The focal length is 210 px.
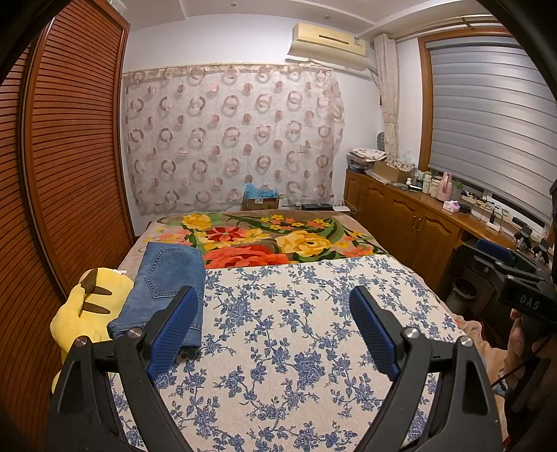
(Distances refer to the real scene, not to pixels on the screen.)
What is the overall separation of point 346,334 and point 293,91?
2133mm

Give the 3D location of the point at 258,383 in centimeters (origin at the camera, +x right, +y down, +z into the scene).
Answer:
(-2.1, 21.2, 25.6)

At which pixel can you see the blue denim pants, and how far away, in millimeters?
[163,285], 369 millimeters

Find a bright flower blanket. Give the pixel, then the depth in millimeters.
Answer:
(271, 240), 1192 millimeters

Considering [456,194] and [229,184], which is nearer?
[456,194]

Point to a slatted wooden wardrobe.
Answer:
[69,156]

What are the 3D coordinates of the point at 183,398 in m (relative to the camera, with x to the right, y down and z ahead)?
(-0.125, 0.227, 0.216)

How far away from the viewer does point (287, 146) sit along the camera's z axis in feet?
6.599

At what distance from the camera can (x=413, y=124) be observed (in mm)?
1589

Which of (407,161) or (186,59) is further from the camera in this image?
(407,161)

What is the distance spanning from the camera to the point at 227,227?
1.301m

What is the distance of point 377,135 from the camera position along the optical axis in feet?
7.023

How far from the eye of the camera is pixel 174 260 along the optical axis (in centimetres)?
42.7

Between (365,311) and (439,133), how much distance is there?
2158mm

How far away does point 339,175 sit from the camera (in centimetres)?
226.0

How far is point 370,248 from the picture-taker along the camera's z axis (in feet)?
3.695

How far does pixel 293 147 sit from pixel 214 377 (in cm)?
208.7

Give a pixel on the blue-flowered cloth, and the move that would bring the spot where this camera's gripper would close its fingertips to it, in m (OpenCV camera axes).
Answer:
(295, 330), offset (0.039, 0.132, 0.219)

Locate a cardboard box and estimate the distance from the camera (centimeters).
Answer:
(261, 200), 196.1 centimeters

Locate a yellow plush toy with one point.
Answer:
(83,313)

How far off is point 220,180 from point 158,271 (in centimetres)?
174.3

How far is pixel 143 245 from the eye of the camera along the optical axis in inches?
39.59

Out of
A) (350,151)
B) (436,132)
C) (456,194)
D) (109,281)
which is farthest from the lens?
(350,151)
